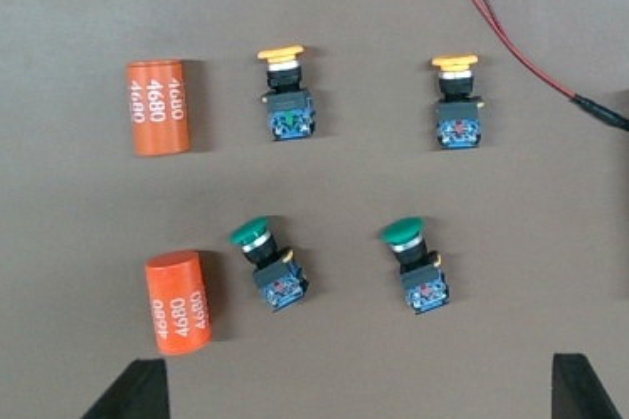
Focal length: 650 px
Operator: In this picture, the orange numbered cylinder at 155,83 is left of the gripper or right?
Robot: left
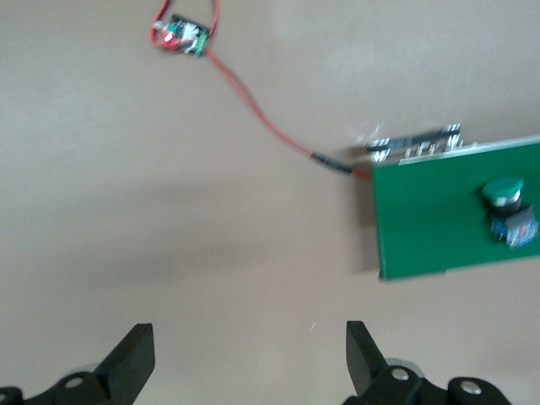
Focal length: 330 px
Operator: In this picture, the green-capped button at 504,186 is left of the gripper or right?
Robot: right
